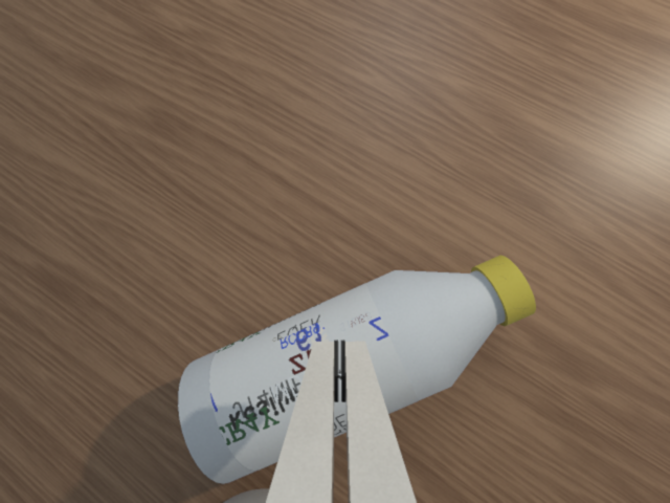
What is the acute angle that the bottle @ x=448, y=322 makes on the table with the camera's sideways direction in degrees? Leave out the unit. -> 24
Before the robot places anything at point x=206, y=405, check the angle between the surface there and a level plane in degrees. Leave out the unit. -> 17
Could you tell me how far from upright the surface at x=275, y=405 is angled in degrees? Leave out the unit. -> 85
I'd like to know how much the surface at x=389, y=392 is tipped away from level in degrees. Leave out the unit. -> 35
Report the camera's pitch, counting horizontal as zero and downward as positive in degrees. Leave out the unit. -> 79
